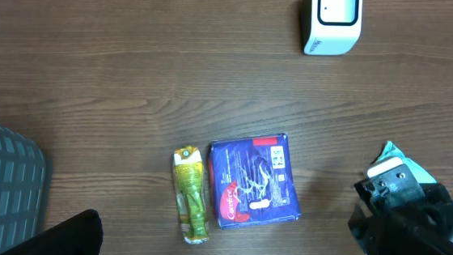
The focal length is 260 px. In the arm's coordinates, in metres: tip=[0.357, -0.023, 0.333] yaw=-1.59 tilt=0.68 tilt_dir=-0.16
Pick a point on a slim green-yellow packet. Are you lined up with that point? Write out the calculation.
Slim green-yellow packet: at (188, 164)
Where the gripper would land, going straight down: (209, 197)
Offset right in the image ≈ -0.034 m
Offset up in the image ≈ 0.047 m
Image right, in the arm's axes = (cos(yaw), sin(yaw)) = (cos(-1.59), sin(-1.59)) = (-0.019, -1.000)
Image up, in the arm's axes = (-sin(yaw), cos(yaw)) = (1.000, -0.019)
Move = offset right × image right + offset up × image up = -0.034 × (-0.019, -1.000) + 0.047 × (1.000, -0.019) = (0.048, 0.033) m
Target = tip + move = (0.357, -0.023) + (0.048, 0.033) = (0.405, 0.010) m
Distance to move = √(0.048² + 0.033²) = 0.058 m
Lined up (within 0.02 m)? 0.058 ≥ 0.02, so no
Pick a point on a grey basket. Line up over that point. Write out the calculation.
Grey basket: at (13, 175)
Where the gripper would land, going straight down: (209, 197)
Offset right in the image ≈ -0.240 m
Offset up in the image ≈ 0.025 m
Image right, in the arm's axes = (cos(yaw), sin(yaw)) = (cos(-1.59), sin(-1.59)) = (-0.019, -1.000)
Image up, in the arm's axes = (-sin(yaw), cos(yaw)) = (1.000, -0.019)
Move = offset right × image right + offset up × image up = -0.240 × (-0.019, -1.000) + 0.025 × (1.000, -0.019) = (0.030, 0.240) m
Target = tip + move = (0.357, -0.023) + (0.030, 0.240) = (0.387, 0.217) m
Distance to move = √(0.030² + 0.240²) = 0.242 m
Lined up already (within 0.02 m)? 0.242 ≥ 0.02, so no
